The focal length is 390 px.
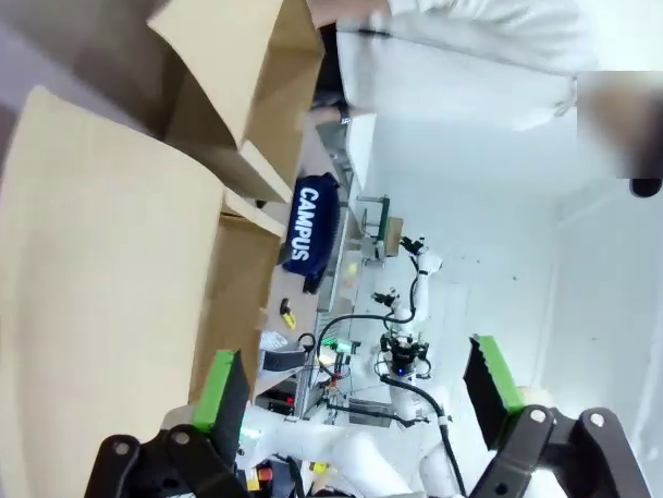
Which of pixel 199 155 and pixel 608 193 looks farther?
pixel 608 193

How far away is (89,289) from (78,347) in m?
0.03

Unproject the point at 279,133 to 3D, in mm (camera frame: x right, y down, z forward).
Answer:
(-73, -160, 529)

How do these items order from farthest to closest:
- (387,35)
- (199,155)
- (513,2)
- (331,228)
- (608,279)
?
1. (608,279)
2. (331,228)
3. (387,35)
4. (513,2)
5. (199,155)

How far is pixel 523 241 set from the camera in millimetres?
3332

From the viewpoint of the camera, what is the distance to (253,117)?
542mm

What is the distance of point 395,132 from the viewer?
3.00 metres

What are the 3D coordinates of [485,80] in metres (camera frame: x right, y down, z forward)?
(0.302, -0.335, 0.693)

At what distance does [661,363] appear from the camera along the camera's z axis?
1.58 meters

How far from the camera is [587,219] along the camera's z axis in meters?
2.76

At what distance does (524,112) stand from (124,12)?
0.75 meters

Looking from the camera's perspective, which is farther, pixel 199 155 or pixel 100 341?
pixel 199 155

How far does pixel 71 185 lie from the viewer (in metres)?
0.17

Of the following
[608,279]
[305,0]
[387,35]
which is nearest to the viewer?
[305,0]

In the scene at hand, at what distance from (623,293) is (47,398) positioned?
9.403 feet

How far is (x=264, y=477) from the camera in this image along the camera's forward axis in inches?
41.18

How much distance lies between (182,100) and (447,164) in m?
3.17

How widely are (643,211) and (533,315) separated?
1.46 meters

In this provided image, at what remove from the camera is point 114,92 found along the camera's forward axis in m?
0.27

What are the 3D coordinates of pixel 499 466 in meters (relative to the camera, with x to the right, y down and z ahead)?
(0.039, 0.050, 0.076)

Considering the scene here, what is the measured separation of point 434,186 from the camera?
11.708 ft

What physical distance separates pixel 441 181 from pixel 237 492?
3.70 meters

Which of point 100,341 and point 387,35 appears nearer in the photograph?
point 100,341
